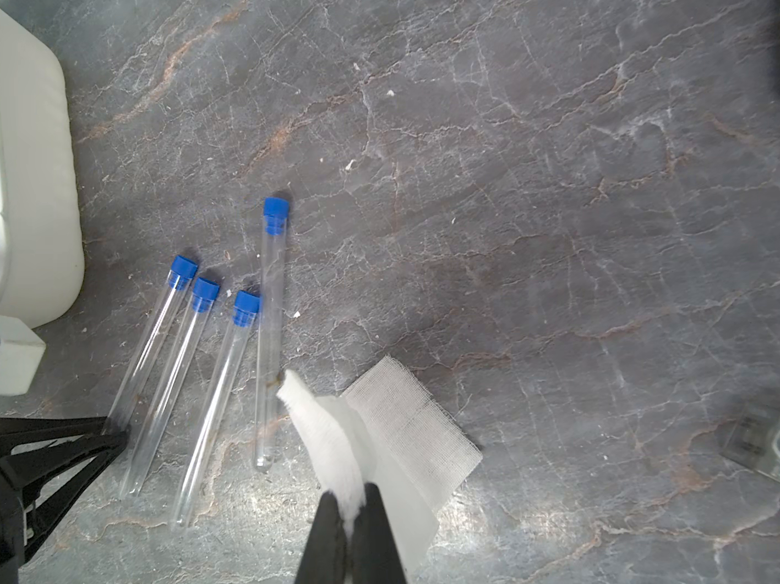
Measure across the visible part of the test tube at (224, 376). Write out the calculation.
Actual size ≈ 16.0 cm
Endpoints: (178, 526), (250, 293)
Size in the image = √((250 - 178)² + (526 - 293)²) = 244 px
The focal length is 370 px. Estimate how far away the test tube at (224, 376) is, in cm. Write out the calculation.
Distance from the camera = focal length · actual size / size in the image = 370 · 16.0 / 244 = 24.3 cm
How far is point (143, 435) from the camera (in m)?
0.270
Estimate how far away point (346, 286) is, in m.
0.232
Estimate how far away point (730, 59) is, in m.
0.180
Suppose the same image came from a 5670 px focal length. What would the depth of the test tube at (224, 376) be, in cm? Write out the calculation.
Distance from the camera = focal length · actual size / size in the image = 5670 · 16.0 / 244 = 371.8 cm
